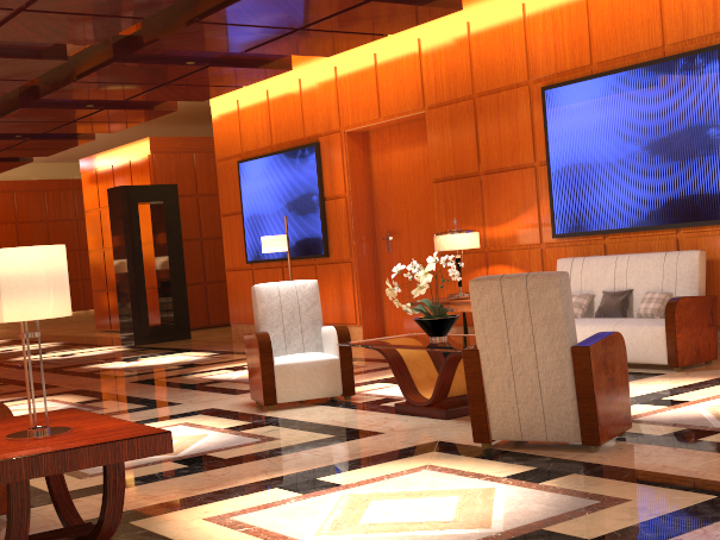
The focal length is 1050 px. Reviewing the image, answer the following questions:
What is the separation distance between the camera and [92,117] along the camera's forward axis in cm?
1430

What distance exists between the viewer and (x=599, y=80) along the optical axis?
9.59 meters

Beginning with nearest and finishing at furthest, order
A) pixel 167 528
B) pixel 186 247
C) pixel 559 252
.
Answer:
pixel 167 528
pixel 559 252
pixel 186 247

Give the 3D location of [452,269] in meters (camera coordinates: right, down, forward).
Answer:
(0.67, 0.00, 7.67)

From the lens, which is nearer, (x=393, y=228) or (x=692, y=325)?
(x=692, y=325)

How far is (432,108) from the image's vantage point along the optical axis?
1157 centimetres

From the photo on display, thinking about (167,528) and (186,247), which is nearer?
(167,528)

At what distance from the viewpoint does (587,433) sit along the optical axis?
5461 millimetres

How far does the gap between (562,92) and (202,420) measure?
4662mm

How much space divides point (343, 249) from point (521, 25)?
3.87 m

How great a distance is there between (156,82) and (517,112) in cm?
424

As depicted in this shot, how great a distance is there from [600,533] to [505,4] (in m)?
7.54

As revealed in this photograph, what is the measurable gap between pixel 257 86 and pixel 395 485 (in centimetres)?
1012

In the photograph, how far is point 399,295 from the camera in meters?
12.8

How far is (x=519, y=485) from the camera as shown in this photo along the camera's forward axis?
4.89m

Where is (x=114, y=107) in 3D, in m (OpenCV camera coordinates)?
(-3.20, -2.12, 13.84)

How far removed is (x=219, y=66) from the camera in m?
11.5

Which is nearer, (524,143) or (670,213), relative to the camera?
(670,213)

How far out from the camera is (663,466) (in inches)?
198

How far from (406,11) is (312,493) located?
5.68 m

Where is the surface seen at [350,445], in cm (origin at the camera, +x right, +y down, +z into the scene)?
(-6, 105, 628)

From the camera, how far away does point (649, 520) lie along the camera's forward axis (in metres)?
4.12

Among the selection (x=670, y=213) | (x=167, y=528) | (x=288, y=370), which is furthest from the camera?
(x=670, y=213)
